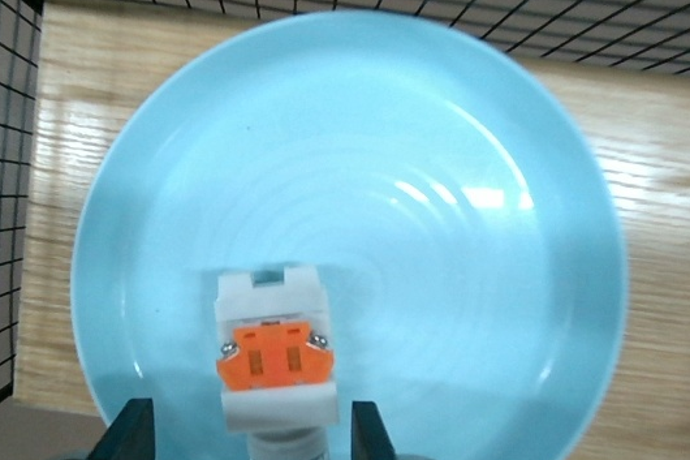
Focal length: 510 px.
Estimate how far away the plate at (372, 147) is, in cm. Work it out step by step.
Actual span ≈ 18.5 cm
Edges: (81, 362), (606, 184)
Span in pixels = √((606 - 81)² + (362 - 184)²) = 554 px
Depth = focal length × actual span / span in pixels = 510 × 18.5 / 554 = 17.0 cm
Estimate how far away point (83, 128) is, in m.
0.184
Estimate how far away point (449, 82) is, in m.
0.169
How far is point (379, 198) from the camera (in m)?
0.180
